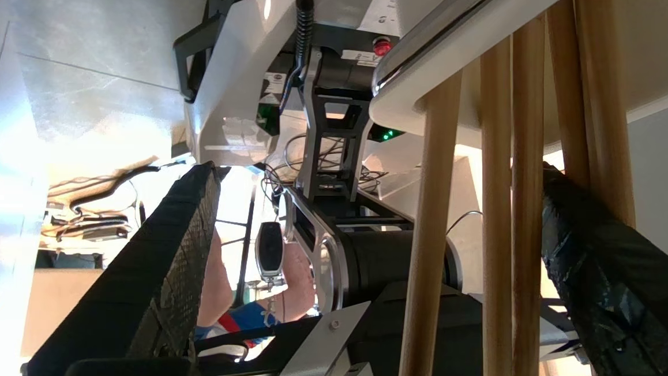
how far apart the spot at pixel column 104, row 54 and the spot at pixel column 341, row 192
A: 2771 mm B: 604 mm C: 5935 mm D: 1294 mm
B
Estimate the distance from the camera to the spot at pixel column 104, row 54.
A: 1216 mm B: 828 mm
B
Please tell me the depth of the spot at pixel column 285, row 337 as seen from the camera.
A: 719 mm B: 185 mm C: 1415 mm D: 365 mm
D
